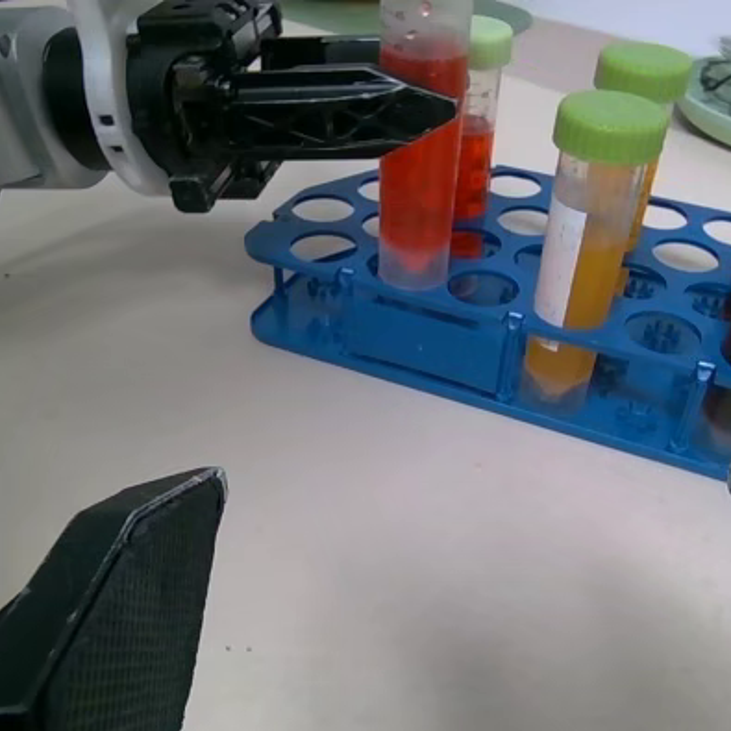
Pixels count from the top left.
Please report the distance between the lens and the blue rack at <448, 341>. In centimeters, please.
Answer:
28.1 centimeters
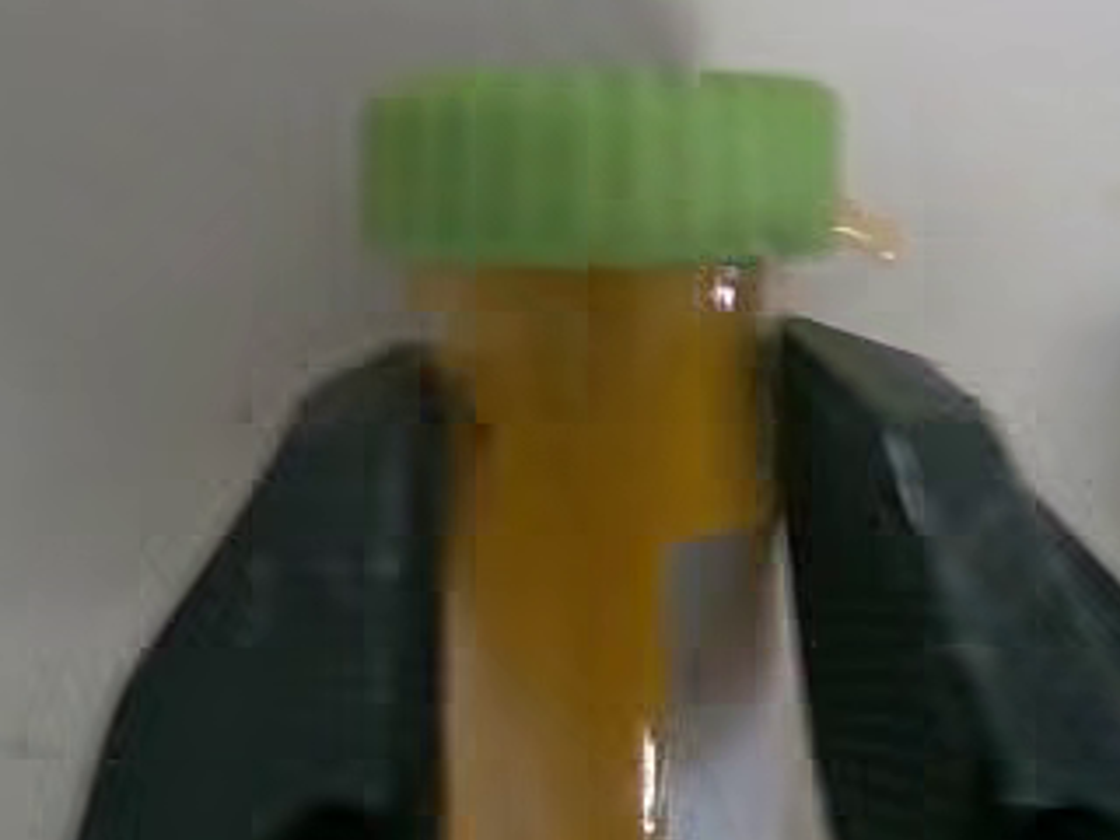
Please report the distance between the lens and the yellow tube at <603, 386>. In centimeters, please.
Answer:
9.6 centimeters
